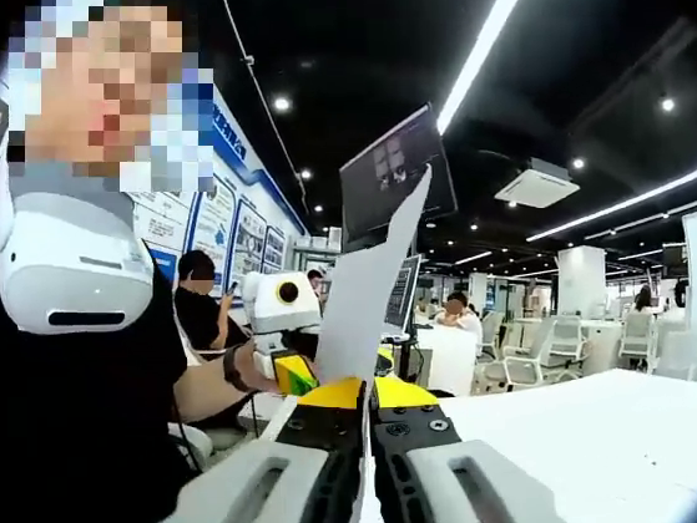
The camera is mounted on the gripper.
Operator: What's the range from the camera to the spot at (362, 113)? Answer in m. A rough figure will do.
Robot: 2.56m or so.
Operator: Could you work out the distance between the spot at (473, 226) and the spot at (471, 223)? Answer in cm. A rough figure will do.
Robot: Around 11cm.
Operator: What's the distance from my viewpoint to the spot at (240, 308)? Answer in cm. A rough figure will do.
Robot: That's 294cm.
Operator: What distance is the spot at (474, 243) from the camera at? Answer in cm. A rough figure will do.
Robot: Depth: 451cm.
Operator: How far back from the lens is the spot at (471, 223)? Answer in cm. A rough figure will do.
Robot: Around 463cm.
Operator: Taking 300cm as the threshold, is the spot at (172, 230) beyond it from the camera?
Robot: nope
